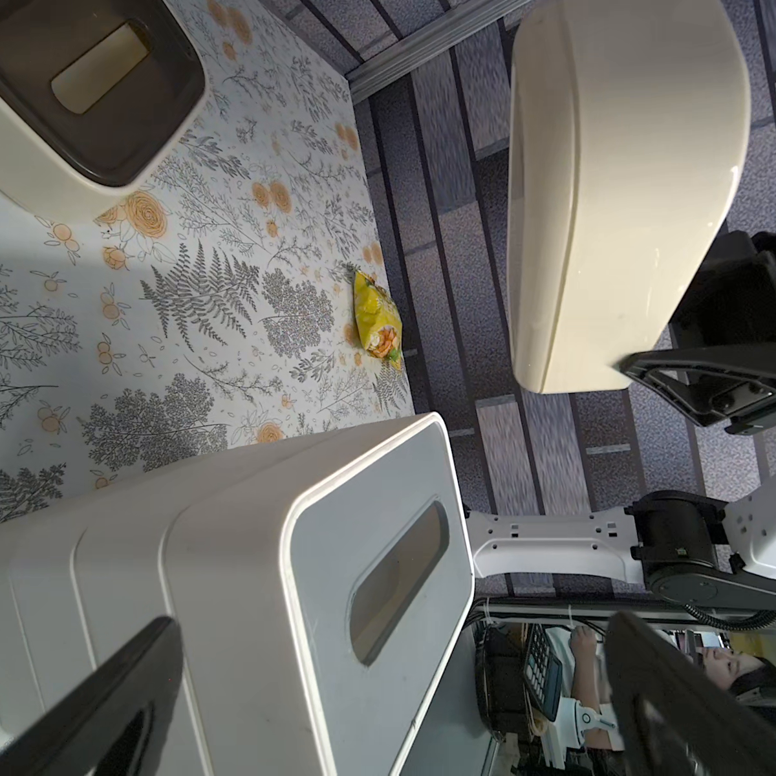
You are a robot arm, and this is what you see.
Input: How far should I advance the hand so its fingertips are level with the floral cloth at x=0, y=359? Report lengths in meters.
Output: Ignoring sideways offset, the floral cloth at x=0, y=359 is ahead of the fingertips along the tool axis by 0.194 m.
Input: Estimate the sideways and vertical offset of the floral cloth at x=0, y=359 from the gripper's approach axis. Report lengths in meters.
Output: Aligning the claw with the floral cloth at x=0, y=359 in gripper coordinates takes 0.248 m to the left and 0.024 m down.
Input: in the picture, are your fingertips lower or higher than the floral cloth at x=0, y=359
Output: In the picture, the fingertips appear lower than the floral cloth at x=0, y=359.
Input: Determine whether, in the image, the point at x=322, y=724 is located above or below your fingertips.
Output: The point at x=322, y=724 appears below the fingertips in the image.
